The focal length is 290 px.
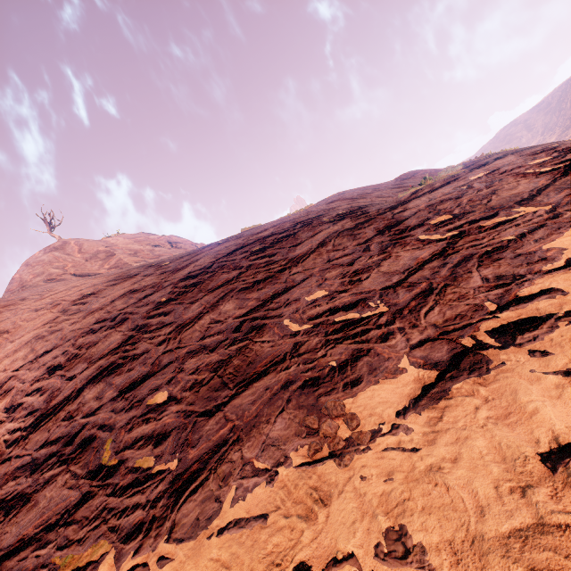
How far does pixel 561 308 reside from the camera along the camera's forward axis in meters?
2.35

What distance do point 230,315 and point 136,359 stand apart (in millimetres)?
2107

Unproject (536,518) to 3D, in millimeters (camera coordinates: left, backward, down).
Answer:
(-1086, -1234, 1009)

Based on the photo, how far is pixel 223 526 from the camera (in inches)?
80.8

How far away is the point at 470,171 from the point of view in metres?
7.91

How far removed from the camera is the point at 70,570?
2.47 meters

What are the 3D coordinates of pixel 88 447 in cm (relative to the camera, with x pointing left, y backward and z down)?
(284, -412, 234)

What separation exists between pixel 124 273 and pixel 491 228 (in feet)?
42.0

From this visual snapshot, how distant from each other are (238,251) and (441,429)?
7.87m

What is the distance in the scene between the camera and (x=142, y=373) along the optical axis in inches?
206

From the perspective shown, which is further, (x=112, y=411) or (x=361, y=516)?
(x=112, y=411)

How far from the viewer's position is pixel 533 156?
6.87 meters

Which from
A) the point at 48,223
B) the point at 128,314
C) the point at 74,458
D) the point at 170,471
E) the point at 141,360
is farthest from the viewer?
the point at 48,223

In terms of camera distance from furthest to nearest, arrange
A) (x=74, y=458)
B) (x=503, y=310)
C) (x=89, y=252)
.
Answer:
(x=89, y=252) → (x=74, y=458) → (x=503, y=310)

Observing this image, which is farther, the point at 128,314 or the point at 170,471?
the point at 128,314

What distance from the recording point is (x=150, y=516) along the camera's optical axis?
2.59 metres

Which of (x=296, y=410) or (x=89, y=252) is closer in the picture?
(x=296, y=410)

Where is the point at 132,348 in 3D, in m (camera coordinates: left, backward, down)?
(3.37, -6.30, 1.39)

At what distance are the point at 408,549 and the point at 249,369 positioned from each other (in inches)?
111

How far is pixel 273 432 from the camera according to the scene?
2748 mm

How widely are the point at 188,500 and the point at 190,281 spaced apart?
253 inches

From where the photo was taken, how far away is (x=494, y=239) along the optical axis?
4.10m

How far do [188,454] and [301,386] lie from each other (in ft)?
4.60
